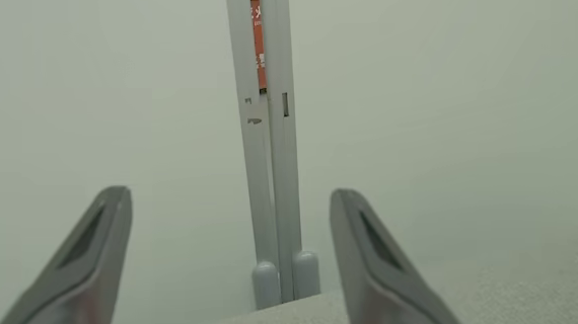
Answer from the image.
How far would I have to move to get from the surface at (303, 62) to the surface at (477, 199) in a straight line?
40.1 centimeters

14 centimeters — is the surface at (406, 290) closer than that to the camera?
yes

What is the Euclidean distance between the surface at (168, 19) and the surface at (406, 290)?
58.7 centimeters

